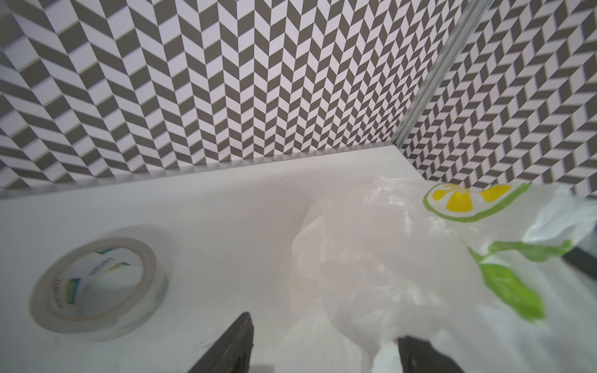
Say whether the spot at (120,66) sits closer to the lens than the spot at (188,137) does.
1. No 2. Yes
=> 2. Yes
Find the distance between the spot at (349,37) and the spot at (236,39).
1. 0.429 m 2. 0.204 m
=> 2. 0.204 m
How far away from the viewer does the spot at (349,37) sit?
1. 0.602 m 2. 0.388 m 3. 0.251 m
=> 2. 0.388 m
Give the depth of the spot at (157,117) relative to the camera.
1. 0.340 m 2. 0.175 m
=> 1. 0.340 m
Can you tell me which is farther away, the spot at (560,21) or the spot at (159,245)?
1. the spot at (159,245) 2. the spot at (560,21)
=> 2. the spot at (560,21)
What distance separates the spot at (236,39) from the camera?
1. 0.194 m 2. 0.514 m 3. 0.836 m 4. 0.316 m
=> 4. 0.316 m
